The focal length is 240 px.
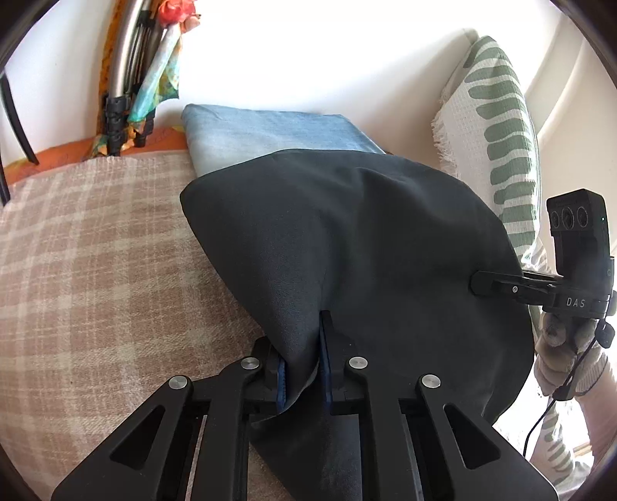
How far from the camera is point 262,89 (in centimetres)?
27.3

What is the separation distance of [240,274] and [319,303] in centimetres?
3.9

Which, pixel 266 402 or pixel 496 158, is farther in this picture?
pixel 496 158

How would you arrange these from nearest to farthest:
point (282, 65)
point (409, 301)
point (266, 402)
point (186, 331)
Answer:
point (266, 402) < point (186, 331) < point (409, 301) < point (282, 65)

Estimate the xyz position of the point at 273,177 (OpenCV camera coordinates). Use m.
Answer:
(-0.018, -0.045, 0.129)

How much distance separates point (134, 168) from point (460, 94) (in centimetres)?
54.9

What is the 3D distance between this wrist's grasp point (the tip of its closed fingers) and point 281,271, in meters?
0.042

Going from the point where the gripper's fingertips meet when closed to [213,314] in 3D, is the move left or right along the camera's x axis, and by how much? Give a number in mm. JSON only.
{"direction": "left", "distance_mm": 55}

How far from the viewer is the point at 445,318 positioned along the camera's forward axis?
5.45 inches

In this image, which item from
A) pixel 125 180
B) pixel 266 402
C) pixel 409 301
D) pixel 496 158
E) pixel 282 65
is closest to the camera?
pixel 266 402

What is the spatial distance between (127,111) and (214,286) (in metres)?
0.198

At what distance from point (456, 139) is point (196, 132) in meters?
0.442

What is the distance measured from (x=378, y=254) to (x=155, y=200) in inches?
7.06

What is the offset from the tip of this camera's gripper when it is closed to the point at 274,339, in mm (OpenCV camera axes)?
(-12, -1, -41)

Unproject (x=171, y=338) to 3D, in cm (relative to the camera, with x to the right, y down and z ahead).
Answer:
(-7.6, 4.7, 11.4)

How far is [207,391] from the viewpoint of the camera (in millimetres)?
63

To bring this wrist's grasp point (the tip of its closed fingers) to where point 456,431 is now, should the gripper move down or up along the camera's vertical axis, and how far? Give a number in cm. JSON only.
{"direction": "down", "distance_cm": 1.8}

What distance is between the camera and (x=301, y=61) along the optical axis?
0.254 metres

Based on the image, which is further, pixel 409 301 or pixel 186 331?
pixel 409 301

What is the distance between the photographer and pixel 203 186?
11.8 cm

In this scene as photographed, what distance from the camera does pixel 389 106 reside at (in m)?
0.377

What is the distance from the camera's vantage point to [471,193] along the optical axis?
0.540 feet

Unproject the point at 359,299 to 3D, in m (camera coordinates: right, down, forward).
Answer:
(0.032, 0.025, 0.132)

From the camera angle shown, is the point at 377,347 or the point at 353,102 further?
the point at 353,102

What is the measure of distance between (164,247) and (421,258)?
177 millimetres

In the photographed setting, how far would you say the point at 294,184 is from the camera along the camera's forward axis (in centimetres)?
12.9

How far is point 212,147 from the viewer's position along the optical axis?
197mm
